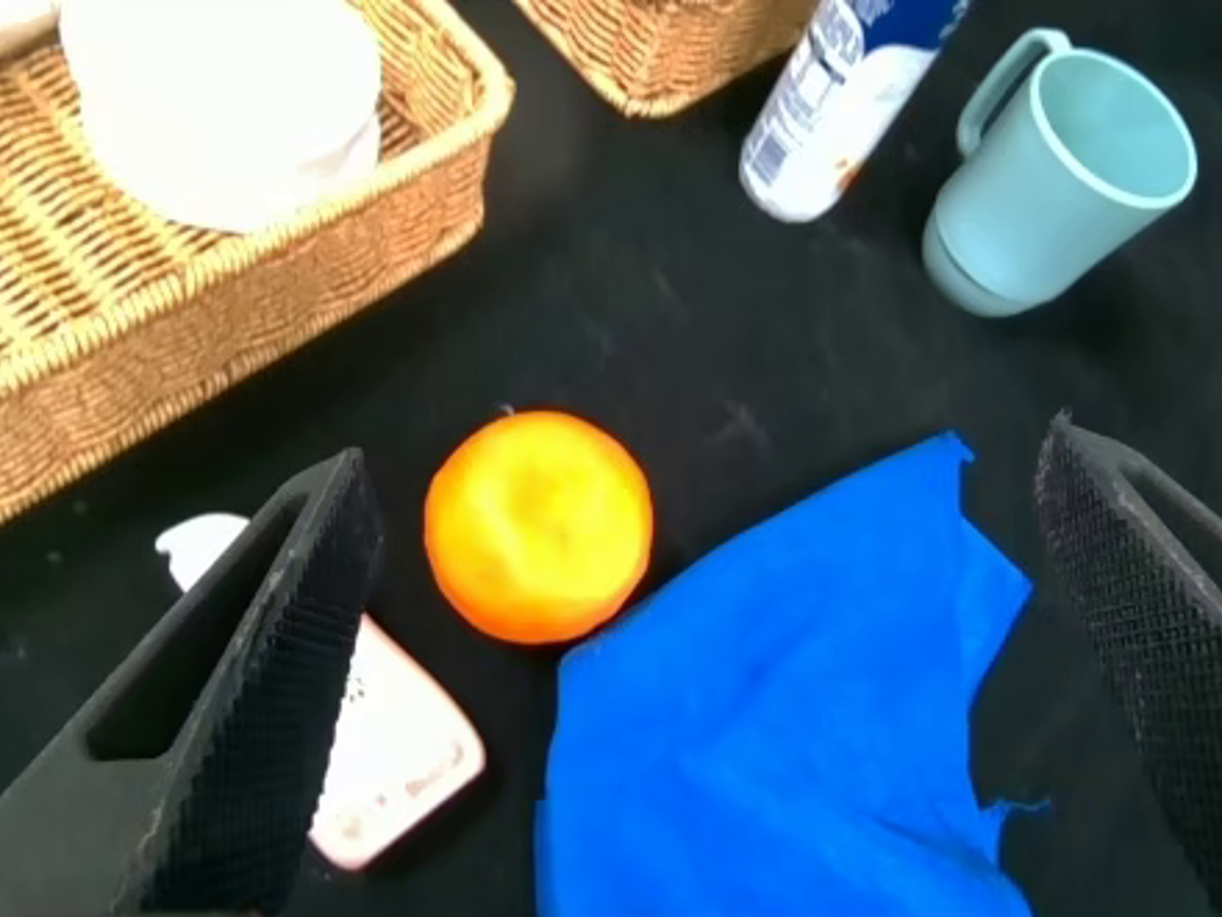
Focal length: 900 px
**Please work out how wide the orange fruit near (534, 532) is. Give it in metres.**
0.070 m

